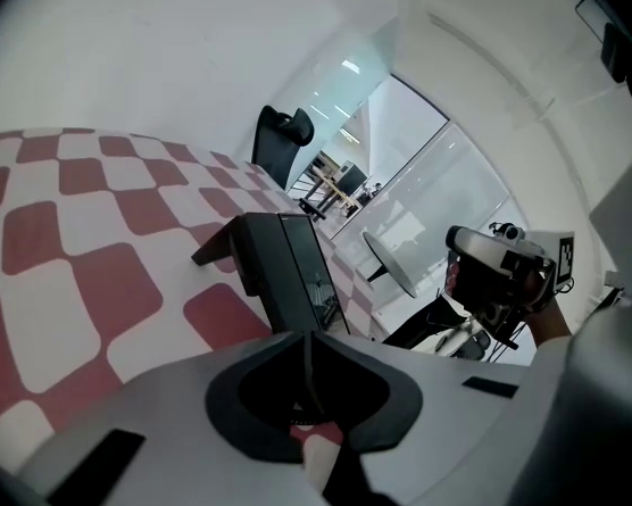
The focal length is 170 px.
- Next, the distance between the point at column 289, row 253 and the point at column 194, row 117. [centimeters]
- Taking depth into account, the point at column 289, row 253 and the point at column 194, row 117 are 104.7 centimeters apart.
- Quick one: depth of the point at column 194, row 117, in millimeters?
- The range from the camera to the point at column 194, row 117 is 631 millimeters.
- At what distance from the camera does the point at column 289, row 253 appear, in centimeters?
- The range from the camera to the point at column 289, row 253 is 15.9 centimeters.
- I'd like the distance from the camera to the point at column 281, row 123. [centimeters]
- The point at column 281, row 123 lies at roughly 75.7 centimeters from the camera.
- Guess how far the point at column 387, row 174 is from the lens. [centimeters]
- The point at column 387, row 174 has a depth from the camera of 241.5 centimeters.
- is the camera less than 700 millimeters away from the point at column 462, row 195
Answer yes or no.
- no
